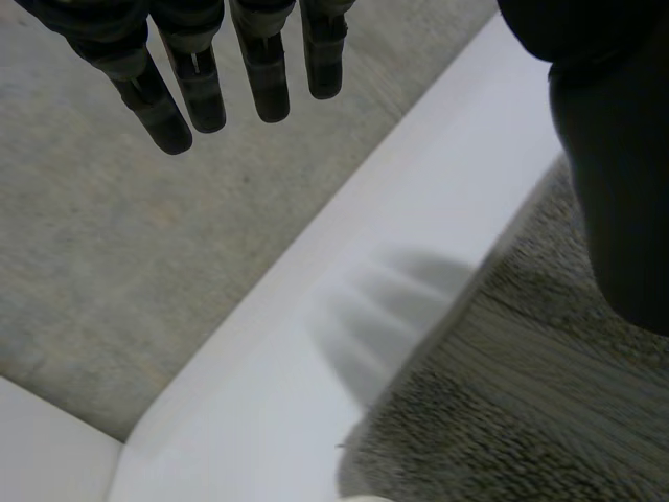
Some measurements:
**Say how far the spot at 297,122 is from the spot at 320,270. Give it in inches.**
9.0 inches

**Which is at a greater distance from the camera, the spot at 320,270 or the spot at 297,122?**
The spot at 297,122

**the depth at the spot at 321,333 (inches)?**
12.2 inches

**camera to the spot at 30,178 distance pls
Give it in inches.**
17.7 inches

